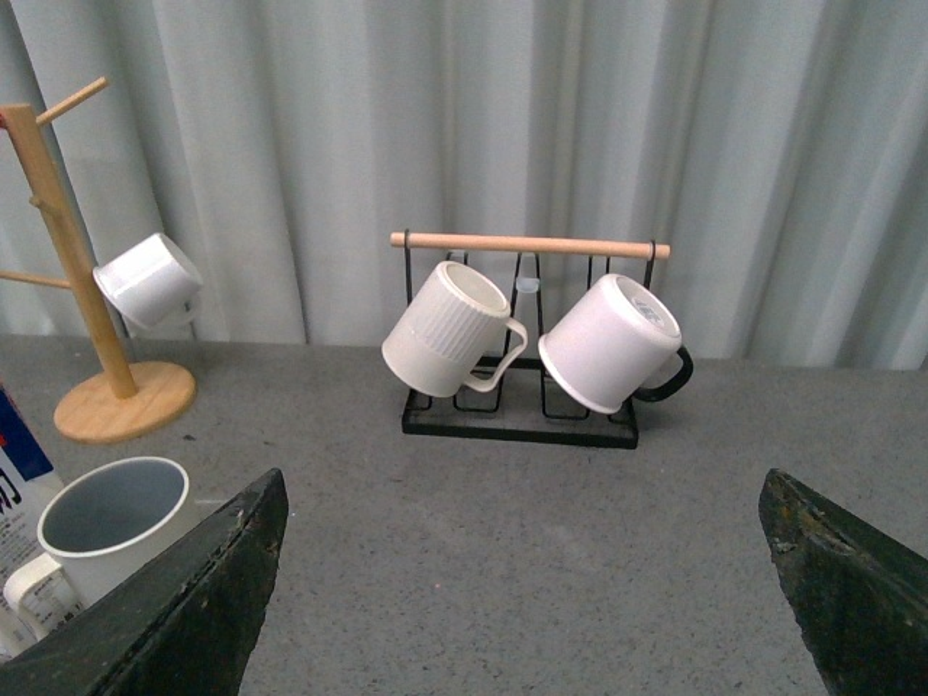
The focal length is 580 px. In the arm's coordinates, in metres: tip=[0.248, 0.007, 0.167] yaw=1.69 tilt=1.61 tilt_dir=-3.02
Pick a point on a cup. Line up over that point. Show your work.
Cup: pixel (456, 318)
Going straight down, the gripper lands: below the picture
Gap right in the picture ≈ -0.021 m
Gap up in the picture ≈ 0.353 m
Picture right, in the arm's axes = (cos(yaw), sin(yaw)) = (cos(1.69), sin(1.69)) = (-0.119, 0.993)
Picture up, in the arm's axes = (-sin(yaw), cos(yaw)) = (-0.993, -0.119)
Move = gap right × picture right + gap up × picture up = -0.021 × (-0.119, 0.993) + 0.353 × (-0.993, -0.119) = (-0.348, -0.063) m
New position = tip + move = (0.248, 0.007) + (-0.348, -0.063) = (-0.100, -0.056) m
Length of the move = √((-0.348)² + (-0.063)²) = 0.354 m
Lined up before the move (within 0.02 m)? 0.354 ≥ 0.02, so no
